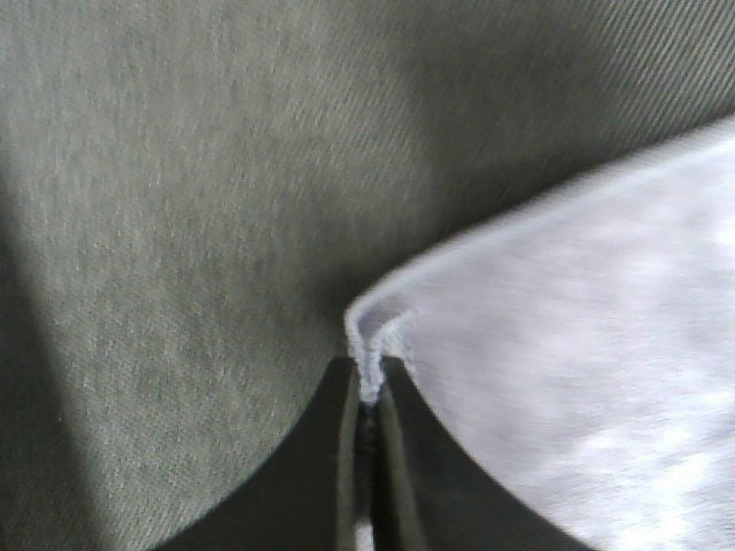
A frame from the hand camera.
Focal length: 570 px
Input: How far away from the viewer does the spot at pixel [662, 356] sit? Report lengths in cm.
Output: 16.0 centimetres
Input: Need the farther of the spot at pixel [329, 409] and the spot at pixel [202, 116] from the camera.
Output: The spot at pixel [202, 116]
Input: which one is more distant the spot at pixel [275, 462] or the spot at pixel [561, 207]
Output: The spot at pixel [561, 207]
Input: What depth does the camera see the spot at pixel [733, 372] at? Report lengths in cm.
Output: 15.8 centimetres
